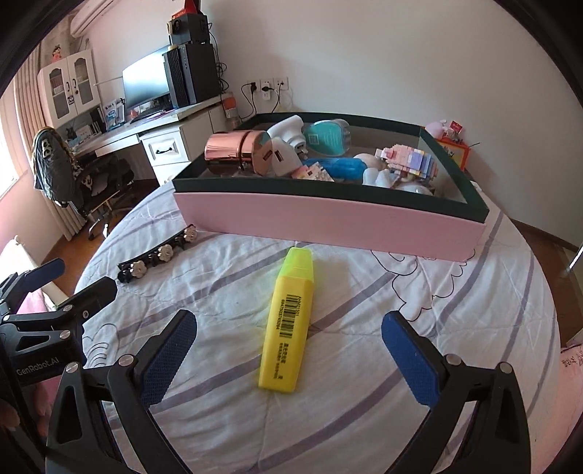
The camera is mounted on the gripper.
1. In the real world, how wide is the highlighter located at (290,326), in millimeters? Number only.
25
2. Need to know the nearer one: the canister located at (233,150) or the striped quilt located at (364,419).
striped quilt
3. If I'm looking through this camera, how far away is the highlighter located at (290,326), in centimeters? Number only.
12.9
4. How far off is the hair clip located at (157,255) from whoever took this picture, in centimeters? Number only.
18.4
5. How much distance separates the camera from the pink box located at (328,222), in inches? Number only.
6.8
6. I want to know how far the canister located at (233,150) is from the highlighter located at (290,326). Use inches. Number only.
6.0
